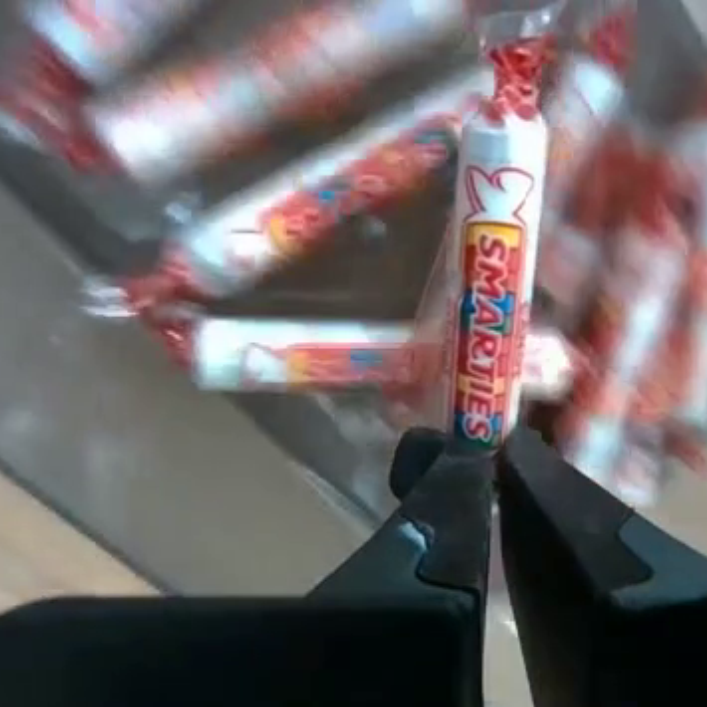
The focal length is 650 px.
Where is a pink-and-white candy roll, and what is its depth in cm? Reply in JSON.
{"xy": [271, 222], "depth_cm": 10.9}
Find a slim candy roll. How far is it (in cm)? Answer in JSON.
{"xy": [506, 130], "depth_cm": 9.1}
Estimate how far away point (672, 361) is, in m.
0.134
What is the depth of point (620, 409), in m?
0.132
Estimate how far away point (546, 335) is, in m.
0.122
